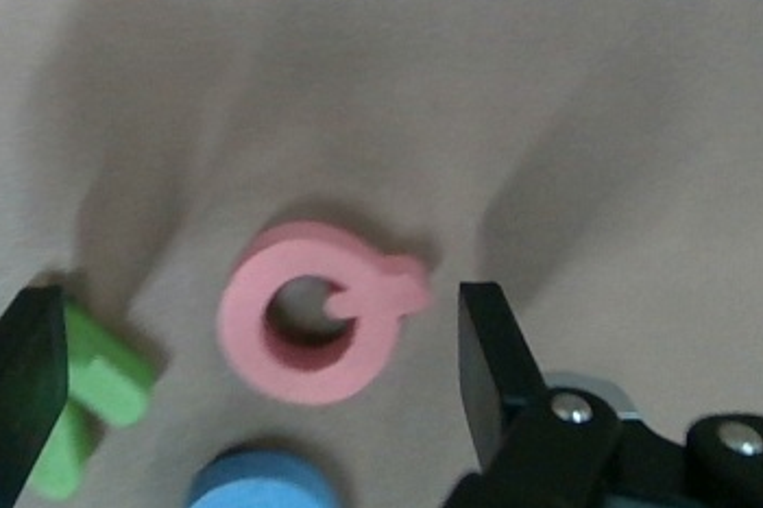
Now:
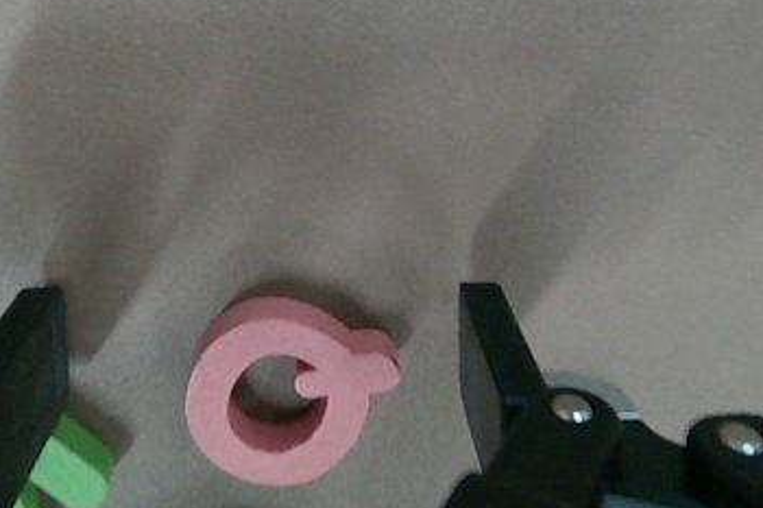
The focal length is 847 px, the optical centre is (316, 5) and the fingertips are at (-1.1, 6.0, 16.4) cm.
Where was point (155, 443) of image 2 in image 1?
[192, 362]
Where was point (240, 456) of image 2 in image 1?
[273, 376]
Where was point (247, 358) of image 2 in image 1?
[280, 279]
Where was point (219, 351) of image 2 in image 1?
[253, 272]
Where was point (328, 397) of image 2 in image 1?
[359, 318]
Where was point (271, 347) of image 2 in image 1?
[303, 268]
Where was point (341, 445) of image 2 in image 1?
[372, 367]
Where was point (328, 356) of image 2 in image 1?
[359, 278]
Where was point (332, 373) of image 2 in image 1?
[363, 295]
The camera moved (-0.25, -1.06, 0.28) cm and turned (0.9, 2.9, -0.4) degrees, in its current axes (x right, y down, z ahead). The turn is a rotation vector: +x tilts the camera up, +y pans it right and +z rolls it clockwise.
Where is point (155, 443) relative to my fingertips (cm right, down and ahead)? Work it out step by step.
Match in image 1: (192, 362)
Lens distortion: small
Without the rotation = (192, 362) rotated by (-0.9, -2.9, 0.4) degrees = (144, 380)
Disparity in y = 380 - 443 = -63 px
Pixels from centre = 380 - 5 = 375 px
Depth = (focal length * move down - pixels from centre * move ahead) / disparity = (847 * (-1.06) - 375 * 0.28) / (-63) = (-897.82 - 105) / (-63) = -1002.82 / (-63) = 15.9 cm
Right of the camera = (x - centre x) * depth / focal length = (155 - 316) * 15.9 / 847 = -3.0 cm
Down from the camera = (y - centre y) * depth / focal length = (443 - 5) * 15.9 / 847 = 8.2 cm
From the fingertips = (right, down, depth) - fingertips = (-3.0, 8.2, 15.9) - (-1.1, 6.0, 16.4) = (-1.9, 2.2, -0.5) cm
Between the fingers? no
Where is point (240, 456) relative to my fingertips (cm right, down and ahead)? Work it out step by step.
Match in image 1: (273, 376)
Lens distortion: small
Without the rotation = (273, 376) rotated by (-0.9, -2.9, 0.4) degrees = (227, 393)
Disparity in y = 393 - 456 = -63 px
Pixels from centre = 393 - 5 = 388 px
Depth = (focal length * move down - pixels from centre * move ahead) / disparity = (847 * (-1.06) - 388 * 0.28) / (-63) = (-897.82 - 108.64) / (-63) = -1006.46 / (-63) = 16.0 cm
Right of the camera = (x - centre x) * depth / focal length = (240 - 316) * 16.0 / 847 = -1.4 cm
Down from the camera = (y - centre y) * depth / focal length = (456 - 5) * 16.0 / 847 = 8.5 cm
From the fingertips = (right, down, depth) - fingertips = (-1.4, 8.5, 16.0) - (-1.1, 6.0, 16.4) = (-0.3, 2.5, -0.4) cm
Between the fingers? no
